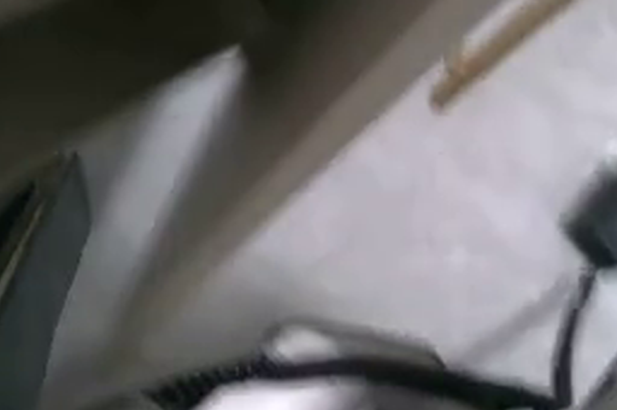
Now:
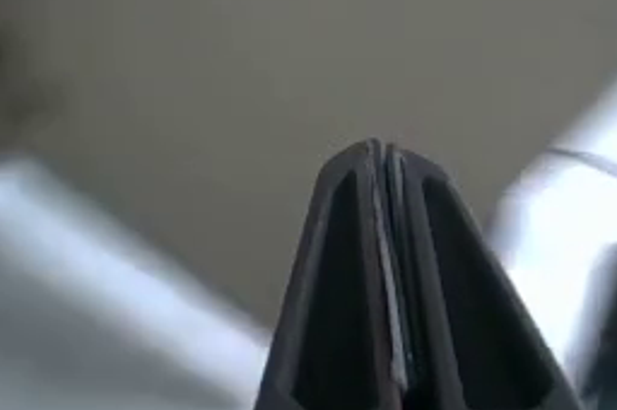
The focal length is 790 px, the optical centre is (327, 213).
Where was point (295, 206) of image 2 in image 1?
hidden
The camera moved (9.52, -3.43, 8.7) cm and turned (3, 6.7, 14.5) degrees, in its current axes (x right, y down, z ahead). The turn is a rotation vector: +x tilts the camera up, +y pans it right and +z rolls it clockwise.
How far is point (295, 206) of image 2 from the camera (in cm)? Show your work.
In image 1: hidden, so can't triangulate
Depth ≈ 68.1 cm
